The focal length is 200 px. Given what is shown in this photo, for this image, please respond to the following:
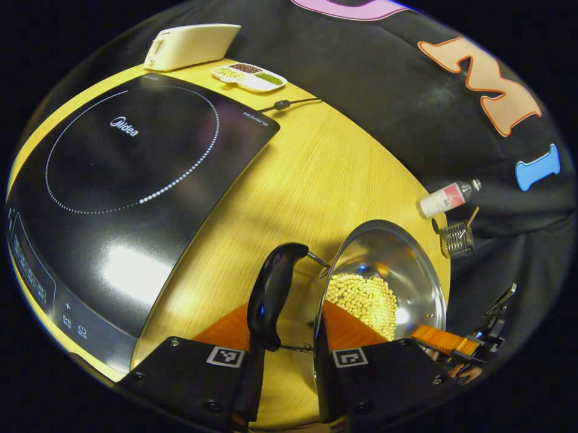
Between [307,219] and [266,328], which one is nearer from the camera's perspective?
[266,328]

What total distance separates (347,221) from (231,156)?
0.181 metres

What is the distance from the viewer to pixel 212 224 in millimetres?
173

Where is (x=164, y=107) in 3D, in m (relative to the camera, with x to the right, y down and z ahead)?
(-0.129, -0.130, 0.137)

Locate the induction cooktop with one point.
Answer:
[133, 198]

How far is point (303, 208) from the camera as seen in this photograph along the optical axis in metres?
0.233

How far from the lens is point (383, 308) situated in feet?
0.680

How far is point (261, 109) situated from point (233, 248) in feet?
0.784

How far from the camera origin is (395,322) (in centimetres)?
20.5

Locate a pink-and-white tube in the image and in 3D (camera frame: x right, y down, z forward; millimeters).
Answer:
(447, 199), at (361, -46, 328)

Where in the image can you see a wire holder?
(457, 239)

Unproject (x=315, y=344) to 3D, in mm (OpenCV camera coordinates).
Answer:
(14, 75, 77)

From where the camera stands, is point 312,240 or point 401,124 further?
point 401,124

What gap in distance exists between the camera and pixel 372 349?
59mm

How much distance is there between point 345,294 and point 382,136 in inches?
17.42

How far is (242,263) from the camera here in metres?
0.173

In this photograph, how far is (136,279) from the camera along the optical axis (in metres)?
0.090

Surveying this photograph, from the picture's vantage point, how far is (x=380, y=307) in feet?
0.675

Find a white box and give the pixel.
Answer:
(191, 45)

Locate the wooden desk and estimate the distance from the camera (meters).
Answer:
[314,174], 0.267 meters

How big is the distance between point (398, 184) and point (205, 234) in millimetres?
423
